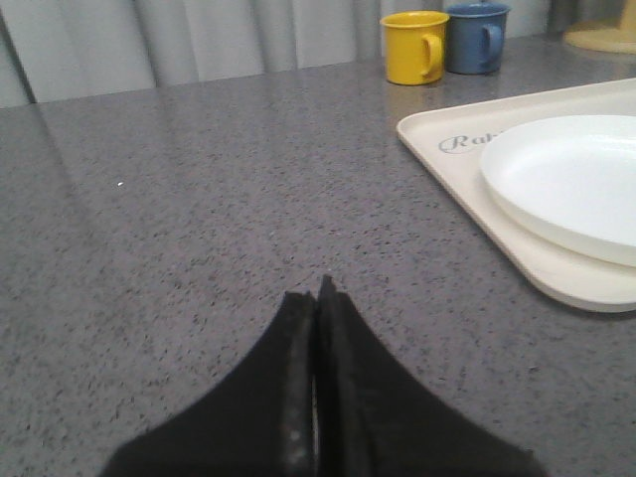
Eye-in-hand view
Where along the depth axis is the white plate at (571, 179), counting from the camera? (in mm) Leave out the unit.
345
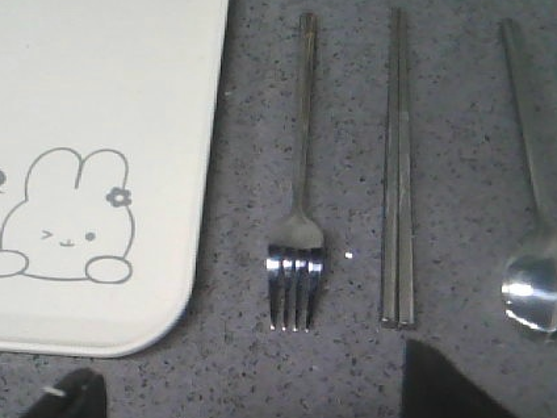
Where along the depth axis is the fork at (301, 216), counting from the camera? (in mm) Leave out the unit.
296
